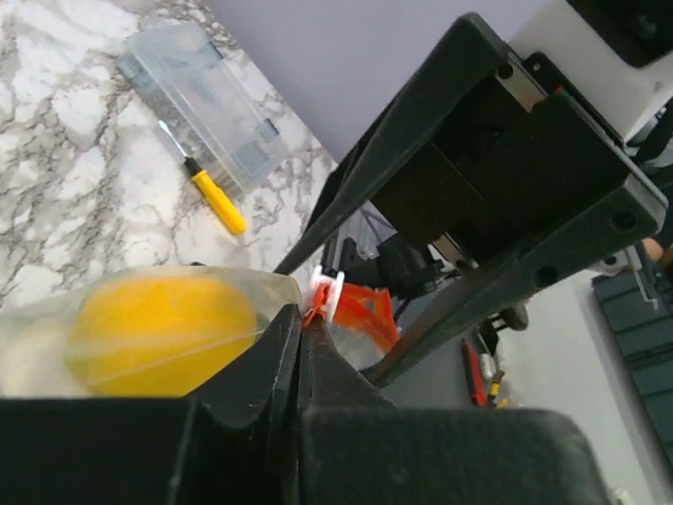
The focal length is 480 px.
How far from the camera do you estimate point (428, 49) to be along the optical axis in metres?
0.78

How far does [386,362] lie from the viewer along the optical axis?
19.0 centimetres

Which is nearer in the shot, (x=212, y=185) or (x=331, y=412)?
(x=331, y=412)

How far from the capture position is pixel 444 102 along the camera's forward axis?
17.9 cm

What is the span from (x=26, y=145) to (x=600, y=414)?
248.7 cm

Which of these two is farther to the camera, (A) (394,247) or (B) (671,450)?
(B) (671,450)

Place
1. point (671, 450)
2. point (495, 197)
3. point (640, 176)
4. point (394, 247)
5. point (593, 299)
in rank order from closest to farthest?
point (640, 176)
point (495, 197)
point (394, 247)
point (671, 450)
point (593, 299)

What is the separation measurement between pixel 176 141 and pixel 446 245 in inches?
15.41

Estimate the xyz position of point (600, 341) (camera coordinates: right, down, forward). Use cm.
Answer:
(132.8, 44.9, 240.6)

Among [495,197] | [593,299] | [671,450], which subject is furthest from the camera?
[593,299]

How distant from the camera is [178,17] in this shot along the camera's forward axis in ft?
2.15

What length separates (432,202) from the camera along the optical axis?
0.731ft

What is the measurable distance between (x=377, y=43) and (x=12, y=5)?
1.695 ft

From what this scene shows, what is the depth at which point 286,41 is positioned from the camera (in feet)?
2.58

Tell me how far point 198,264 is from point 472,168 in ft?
1.09

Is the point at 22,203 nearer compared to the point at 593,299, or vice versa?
the point at 22,203

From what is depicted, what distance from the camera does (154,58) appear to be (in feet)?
1.69

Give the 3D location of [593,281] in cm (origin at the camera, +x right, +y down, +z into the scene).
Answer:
(140.6, 15.7, 263.0)

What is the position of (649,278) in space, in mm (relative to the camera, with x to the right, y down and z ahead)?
(530, 45, 816)

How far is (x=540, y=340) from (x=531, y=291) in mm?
2674

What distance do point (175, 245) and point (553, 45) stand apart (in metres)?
0.38

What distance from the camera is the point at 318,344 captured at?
0.11m

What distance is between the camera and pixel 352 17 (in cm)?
75.7
